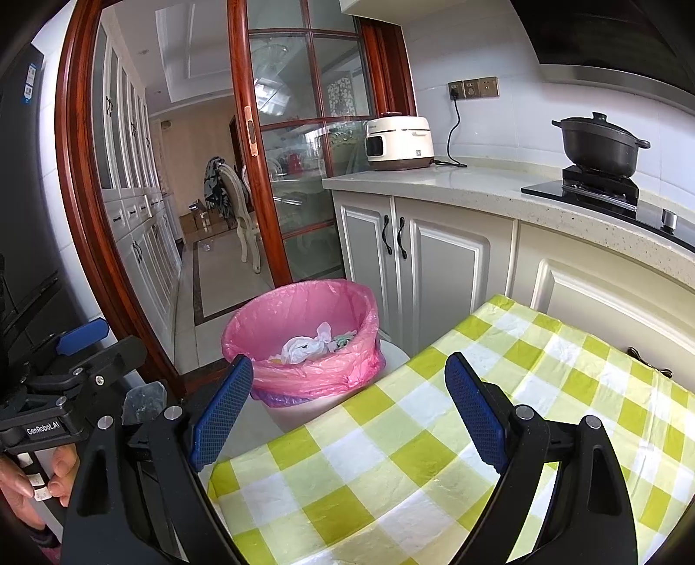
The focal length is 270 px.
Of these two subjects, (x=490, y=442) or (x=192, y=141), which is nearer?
(x=490, y=442)

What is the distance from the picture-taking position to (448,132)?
40.78 inches

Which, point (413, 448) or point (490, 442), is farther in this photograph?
point (413, 448)

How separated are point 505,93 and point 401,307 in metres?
0.955

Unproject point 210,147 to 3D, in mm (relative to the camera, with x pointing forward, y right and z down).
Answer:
(4266, -2756, -2764)

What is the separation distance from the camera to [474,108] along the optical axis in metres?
0.862

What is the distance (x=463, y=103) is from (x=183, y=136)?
16.762ft

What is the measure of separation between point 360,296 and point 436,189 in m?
0.321

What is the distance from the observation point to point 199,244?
151.22 inches

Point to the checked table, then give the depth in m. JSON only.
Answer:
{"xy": [391, 456], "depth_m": 0.258}

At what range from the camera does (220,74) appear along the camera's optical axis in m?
2.842

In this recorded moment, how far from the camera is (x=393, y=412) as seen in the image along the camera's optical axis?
314mm

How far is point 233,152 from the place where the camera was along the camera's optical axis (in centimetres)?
463.0

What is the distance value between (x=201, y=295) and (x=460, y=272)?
2.195 meters

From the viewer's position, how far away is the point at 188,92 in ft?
9.296

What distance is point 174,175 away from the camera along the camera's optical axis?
399.3 centimetres

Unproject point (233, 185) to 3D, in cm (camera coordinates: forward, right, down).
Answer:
(196.9, -96.6, -84.3)

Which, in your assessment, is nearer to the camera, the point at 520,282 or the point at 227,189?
the point at 520,282
